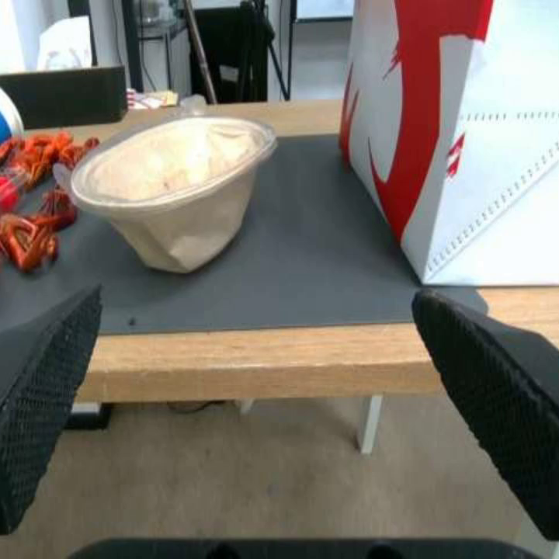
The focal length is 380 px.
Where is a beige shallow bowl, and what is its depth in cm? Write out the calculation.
Location: (190, 164)
Edge pixels: (134, 132), (240, 223)
Size in pixels = sqrt((240 - 134)**2 + (223 - 132)**2) = 140 px
True size ~ 12.9 cm
Depth = focal length * true size / size in pixels = 380 * 12.9 / 140 = 35.0 cm
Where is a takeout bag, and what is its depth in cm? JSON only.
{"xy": [467, 134], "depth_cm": 24.1}
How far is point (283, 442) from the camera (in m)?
1.15
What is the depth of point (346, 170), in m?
0.48
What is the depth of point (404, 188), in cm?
31.0
